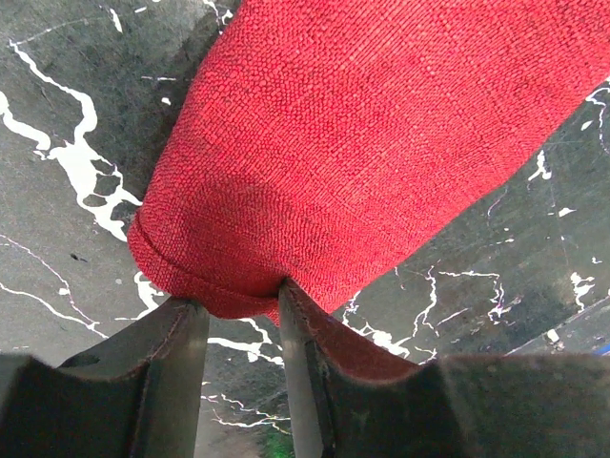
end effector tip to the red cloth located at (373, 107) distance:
8 centimeters
